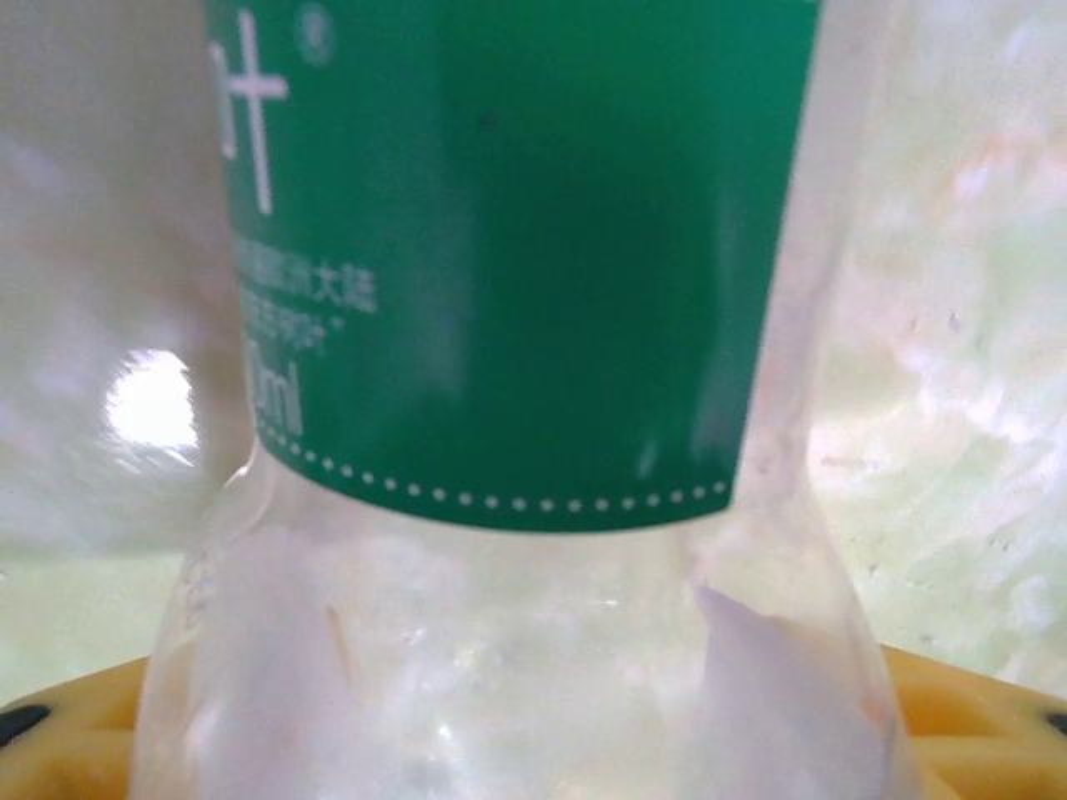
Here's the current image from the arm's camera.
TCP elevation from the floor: 0.9in.
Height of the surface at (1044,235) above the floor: 0.0in.
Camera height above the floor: 3.6in.
